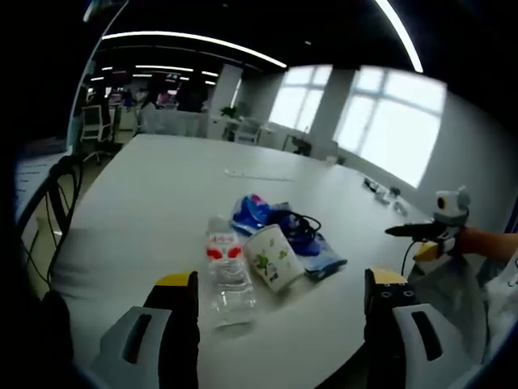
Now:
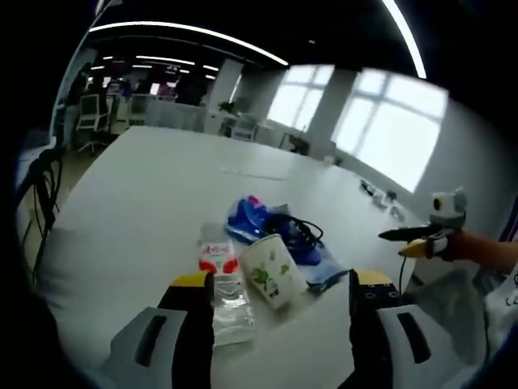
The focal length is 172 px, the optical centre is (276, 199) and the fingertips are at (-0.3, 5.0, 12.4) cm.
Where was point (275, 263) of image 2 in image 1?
[274, 249]
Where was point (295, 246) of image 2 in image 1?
[295, 238]
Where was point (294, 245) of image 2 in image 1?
[294, 237]
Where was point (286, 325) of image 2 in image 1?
[286, 308]
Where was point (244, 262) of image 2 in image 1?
[247, 250]
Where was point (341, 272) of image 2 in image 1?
[338, 261]
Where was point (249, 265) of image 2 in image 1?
[252, 252]
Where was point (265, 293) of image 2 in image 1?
[266, 278]
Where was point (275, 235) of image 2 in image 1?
[274, 225]
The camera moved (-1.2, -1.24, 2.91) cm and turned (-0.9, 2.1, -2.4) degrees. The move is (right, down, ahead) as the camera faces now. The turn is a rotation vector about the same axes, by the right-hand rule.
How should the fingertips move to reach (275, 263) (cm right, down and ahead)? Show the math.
Match in image 1: (274, 249)
Lens distortion: too large to triangulate
Depth: about 19.4 cm
Right of the camera: about -0.1 cm
Down from the camera: about 7.6 cm
From the fingertips = (right, down, depth) - fingertips = (-0.1, 7.6, 19.4) - (-0.3, 5.0, 12.4) = (0.2, 2.6, 7.0) cm
Is that point where the fingertips would close? no
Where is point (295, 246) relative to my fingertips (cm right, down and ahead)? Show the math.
Match in image 1: (295, 238)
Lens distortion: too large to triangulate
Depth: about 29.0 cm
Right of the camera: about 3.4 cm
Down from the camera: about 8.2 cm
From the fingertips = (right, down, depth) - fingertips = (3.4, 8.2, 29.0) - (-0.3, 5.0, 12.4) = (3.7, 3.2, 16.6) cm
Is that point where the fingertips would close? no
